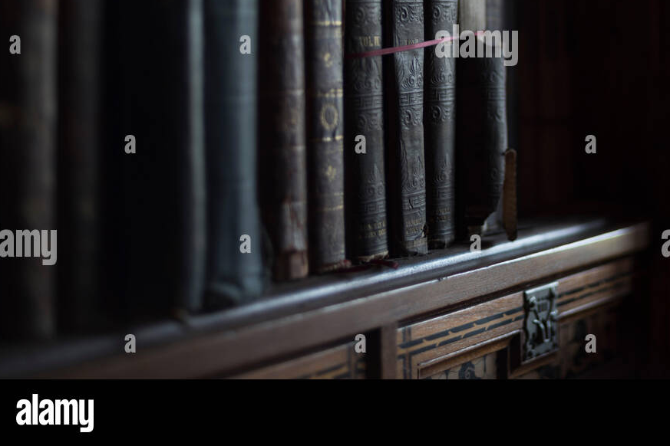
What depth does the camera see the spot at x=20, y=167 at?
60.0 cm
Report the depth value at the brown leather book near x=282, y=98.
69.2 cm
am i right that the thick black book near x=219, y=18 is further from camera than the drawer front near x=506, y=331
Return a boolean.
False
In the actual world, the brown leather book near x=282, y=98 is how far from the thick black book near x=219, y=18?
7.0 cm
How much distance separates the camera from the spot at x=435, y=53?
78.5 cm
